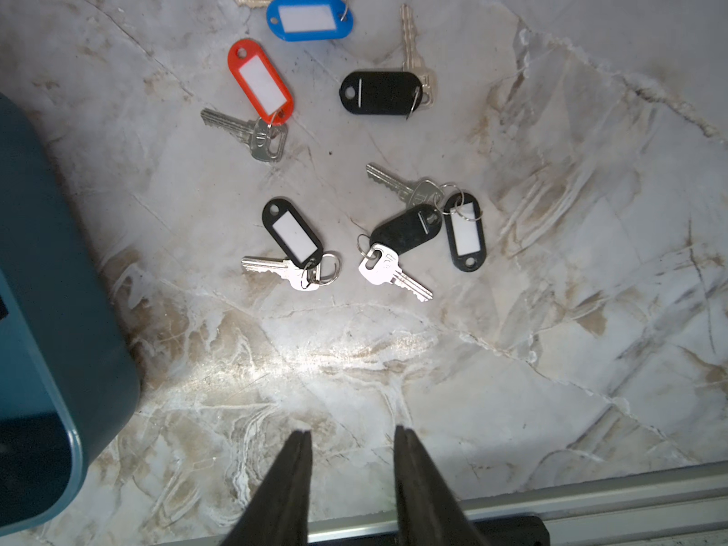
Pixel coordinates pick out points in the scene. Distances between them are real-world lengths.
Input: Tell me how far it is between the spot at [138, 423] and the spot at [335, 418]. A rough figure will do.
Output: Roughly 15 cm.
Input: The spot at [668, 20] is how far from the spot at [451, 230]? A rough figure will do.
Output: Approximately 16 cm.
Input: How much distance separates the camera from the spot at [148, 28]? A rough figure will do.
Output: I'd say 17 cm.
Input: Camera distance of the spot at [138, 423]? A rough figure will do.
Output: The camera is 22 cm from the spot at [138, 423].
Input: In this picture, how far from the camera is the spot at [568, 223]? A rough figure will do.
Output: Approximately 20 cm.
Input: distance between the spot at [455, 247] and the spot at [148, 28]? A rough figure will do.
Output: 22 cm
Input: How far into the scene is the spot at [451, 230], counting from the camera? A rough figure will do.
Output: The spot at [451, 230] sits about 20 cm away.
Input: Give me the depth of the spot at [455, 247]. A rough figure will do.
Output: Close to 20 cm.
